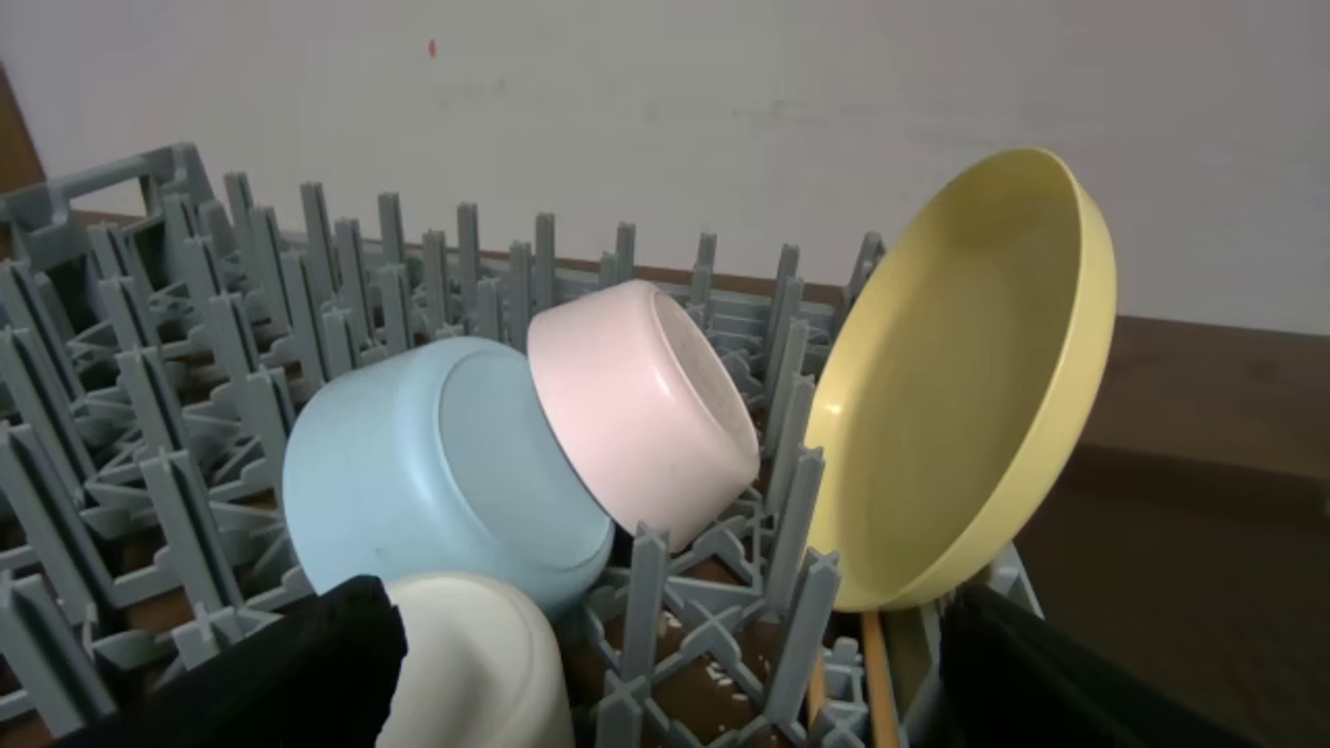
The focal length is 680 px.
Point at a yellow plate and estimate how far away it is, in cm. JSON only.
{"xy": [959, 385], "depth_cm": 27.1}
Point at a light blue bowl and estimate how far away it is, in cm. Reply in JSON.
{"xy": [431, 487], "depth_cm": 19.0}
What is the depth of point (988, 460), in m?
0.228
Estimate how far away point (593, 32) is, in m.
0.519
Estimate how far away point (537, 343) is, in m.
0.253
